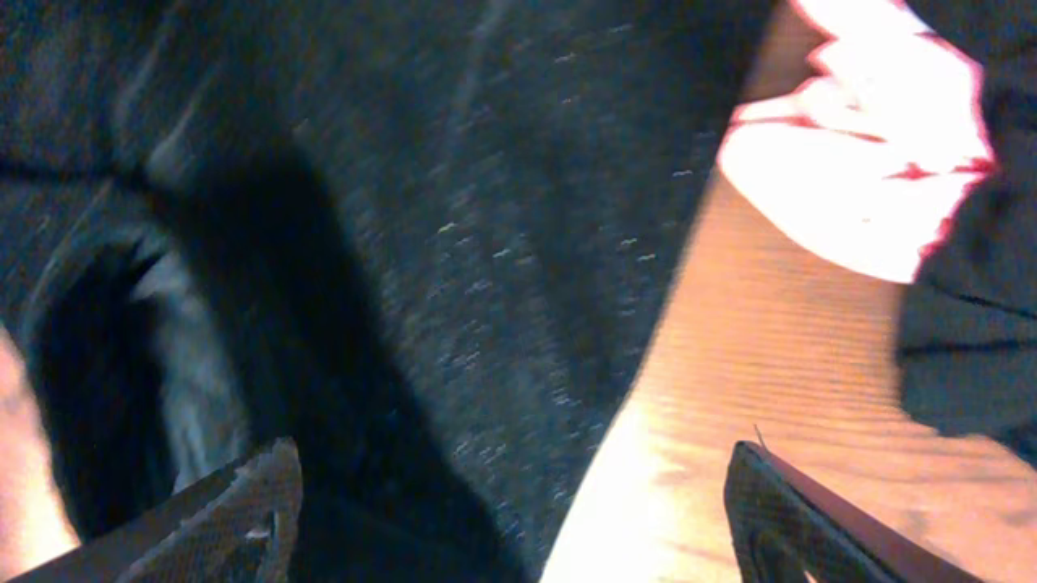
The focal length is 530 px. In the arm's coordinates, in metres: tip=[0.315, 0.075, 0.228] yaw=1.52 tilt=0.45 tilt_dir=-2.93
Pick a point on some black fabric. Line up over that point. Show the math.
Black fabric: pixel (966, 342)
Going straight down, the gripper lands at: (561, 346)
Offset right in the image ≈ 0.217 m
Offset up in the image ≈ 0.008 m
Image right, in the arm's axes = (cos(yaw), sin(yaw)) = (cos(1.52), sin(1.52)) = (0.051, 0.999)
Image up, in the arm's axes = (-sin(yaw), cos(yaw)) = (-0.999, 0.051)
Move = offset right · image right + offset up · image up = 0.217 · (0.051, 0.999) + 0.008 · (-0.999, 0.051) = (0.003, 0.217) m
New position = tip + move = (0.315, 0.075) + (0.003, 0.217) = (0.318, 0.292) m
Distance to move = √(0.003² + 0.217²) = 0.217 m
Lined up to begin with (within 0.02 m)? 0.217 ≥ 0.02, so no
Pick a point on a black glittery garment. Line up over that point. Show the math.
Black glittery garment: pixel (350, 196)
Going straight down, the gripper lands at: (561, 346)
Offset right in the image ≈ -0.139 m
Offset up in the image ≈ 0.097 m
Image right, in the arm's axes = (cos(yaw), sin(yaw)) = (cos(1.52), sin(1.52)) = (0.051, 0.999)
Image up, in the arm's axes = (-sin(yaw), cos(yaw)) = (-0.999, 0.051)
Move = offset right · image right + offset up · image up = -0.139 · (0.051, 0.999) + 0.097 · (-0.999, 0.051) = (-0.104, -0.134) m
New position = tip + move = (0.315, 0.075) + (-0.104, -0.134) = (0.211, -0.059) m
Distance to move = √((-0.104)² + (-0.134)²) = 0.170 m
Lined up to begin with (within 0.02 m)? 0.170 ≥ 0.02, so no
